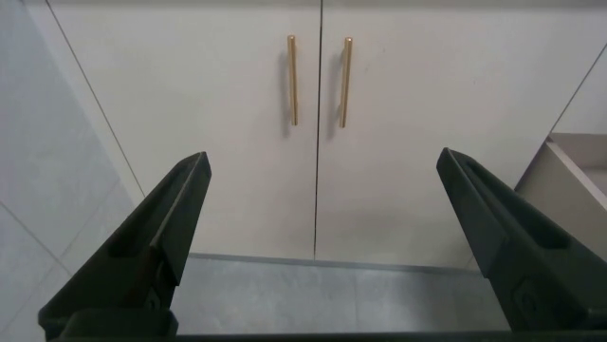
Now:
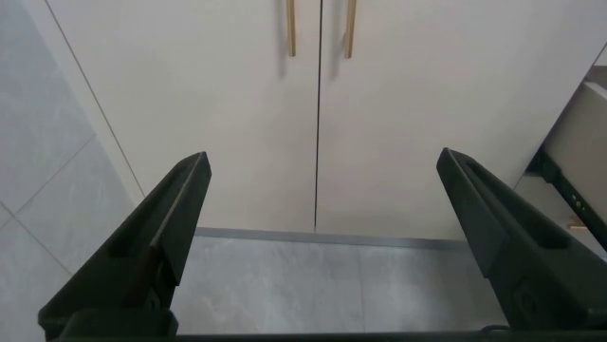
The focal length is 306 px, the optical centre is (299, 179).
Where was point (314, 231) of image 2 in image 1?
[313, 258]
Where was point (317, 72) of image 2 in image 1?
[316, 134]
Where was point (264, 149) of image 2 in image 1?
[269, 192]
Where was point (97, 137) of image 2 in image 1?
[120, 180]
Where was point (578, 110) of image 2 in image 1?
[542, 166]
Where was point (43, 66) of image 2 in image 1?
[78, 128]
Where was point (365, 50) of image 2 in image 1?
[357, 118]
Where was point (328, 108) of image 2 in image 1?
[326, 161]
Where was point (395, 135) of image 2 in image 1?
[385, 182]
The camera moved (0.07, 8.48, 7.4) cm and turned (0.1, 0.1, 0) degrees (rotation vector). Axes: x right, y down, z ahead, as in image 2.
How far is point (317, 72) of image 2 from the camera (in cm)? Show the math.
In image 1: (316, 134)
Lens distortion: small
With the camera's turn undone = (316, 134) rotated by (-0.1, -0.1, 0) degrees = (315, 135)
Parallax in y = 135 - 72 = 63 px
Pixels from centre = 135 - 179 = -44 px
Depth = (focal length * move down - pixels from centre * move ahead) / parallax = (306 * 8.48 - (-44) * 7.4) / 63 = (2594.88 - (-325.6)) / 63 = 2920.48 / 63 = 46.4 cm
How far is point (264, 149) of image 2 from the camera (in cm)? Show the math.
In image 1: (269, 192)
Lens distortion: small
With the camera's turn undone = (269, 192) rotated by (-0.1, -0.1, 0) degrees = (268, 193)
Parallax in y = 193 - 149 = 44 px
Pixels from centre = 193 - 179 = 14 px
Depth = (focal length * move down - pixels from centre * move ahead) / parallax = (306 * 8.48 - 14 * 7.4) / 44 = (2594.88 - 103.6) / 44 = 2491.28 / 44 = 56.6 cm
